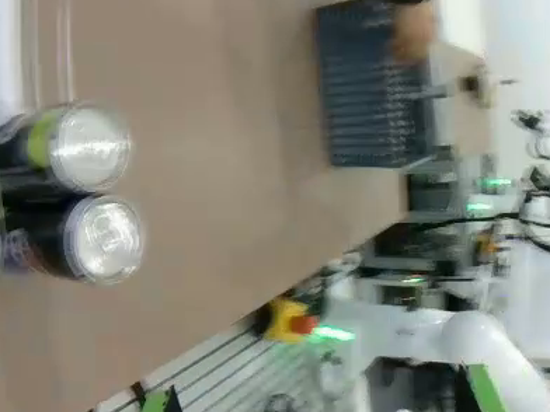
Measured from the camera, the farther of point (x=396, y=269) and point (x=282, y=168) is point (x=396, y=269).
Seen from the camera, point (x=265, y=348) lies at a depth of 36.5in.
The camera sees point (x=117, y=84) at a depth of 19.0in.
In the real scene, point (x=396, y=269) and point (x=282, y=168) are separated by 88.0in, point to point.
